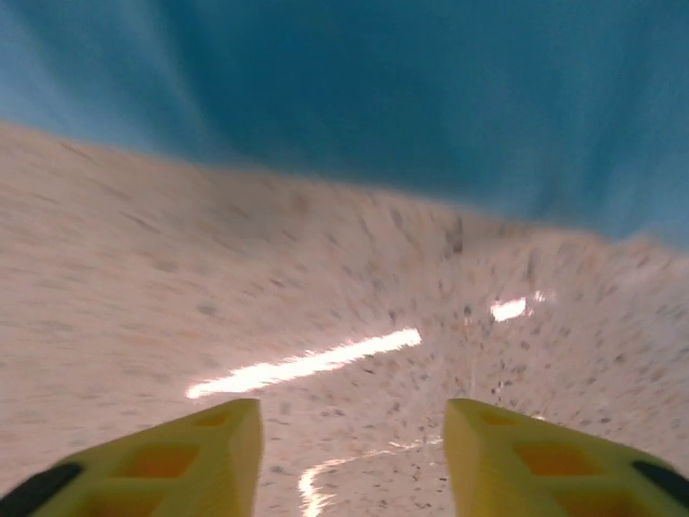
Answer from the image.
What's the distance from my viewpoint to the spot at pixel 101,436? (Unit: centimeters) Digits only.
14.8

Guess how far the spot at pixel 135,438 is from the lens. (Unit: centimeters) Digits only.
7.1

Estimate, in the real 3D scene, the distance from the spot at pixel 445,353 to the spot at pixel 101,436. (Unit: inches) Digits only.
4.8

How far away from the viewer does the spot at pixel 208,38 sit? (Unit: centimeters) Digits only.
9.8

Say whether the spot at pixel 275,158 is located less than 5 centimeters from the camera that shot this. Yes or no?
No

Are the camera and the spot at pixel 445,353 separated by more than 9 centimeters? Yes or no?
Yes

